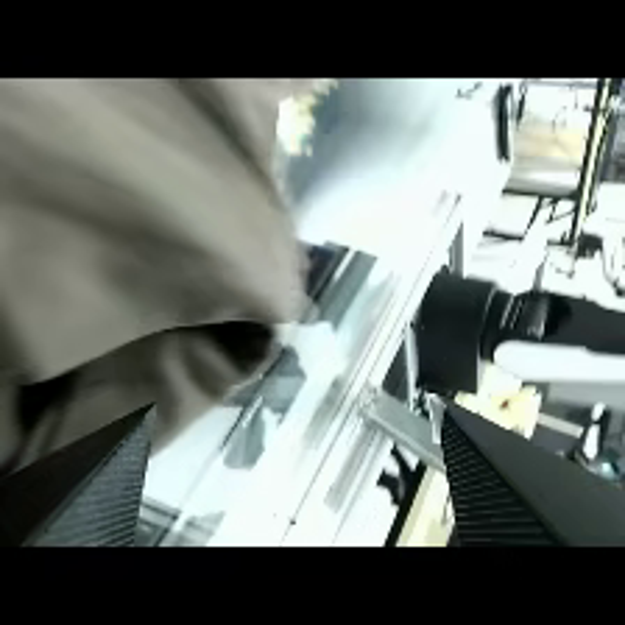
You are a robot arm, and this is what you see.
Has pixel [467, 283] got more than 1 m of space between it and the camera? No
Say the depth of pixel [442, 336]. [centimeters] 73.9 cm
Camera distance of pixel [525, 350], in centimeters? 70.6 cm
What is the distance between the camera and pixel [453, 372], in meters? 0.766 m
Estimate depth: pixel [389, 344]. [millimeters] 692 mm
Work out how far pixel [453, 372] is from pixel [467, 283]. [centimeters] 10.4 cm
